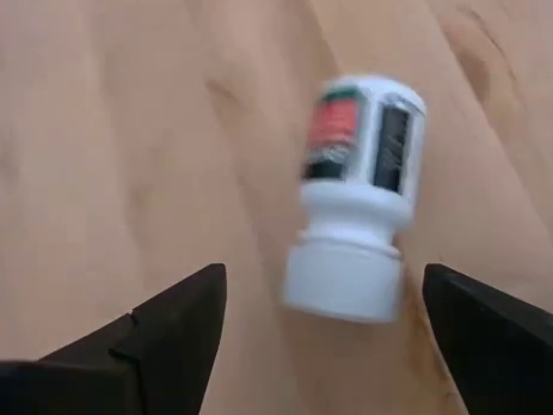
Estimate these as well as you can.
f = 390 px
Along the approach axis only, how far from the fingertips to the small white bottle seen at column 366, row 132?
0.4 inches
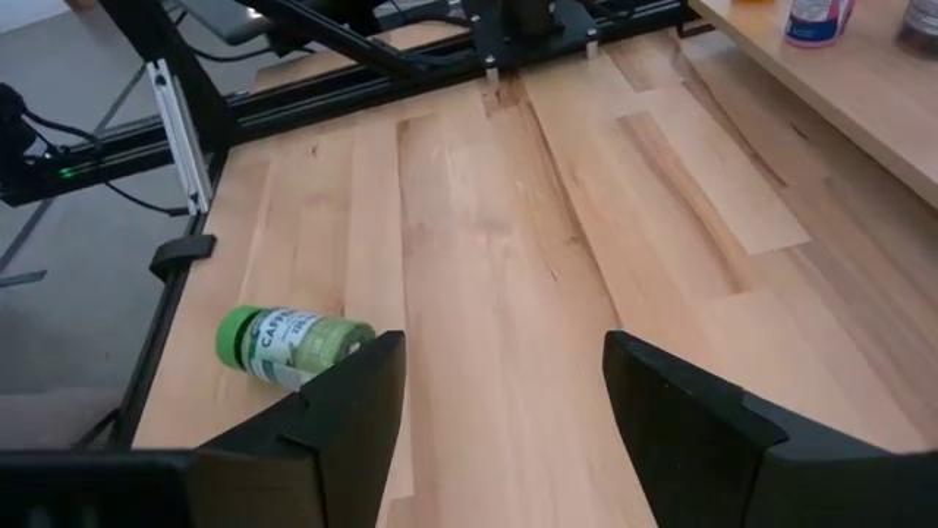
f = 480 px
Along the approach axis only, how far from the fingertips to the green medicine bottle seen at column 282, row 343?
6.0 inches
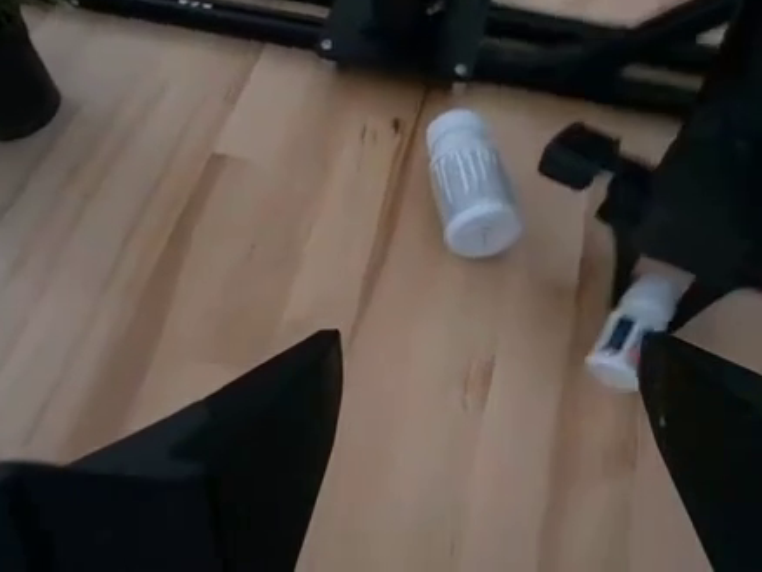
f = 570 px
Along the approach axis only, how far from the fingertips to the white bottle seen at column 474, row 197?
9.8 inches
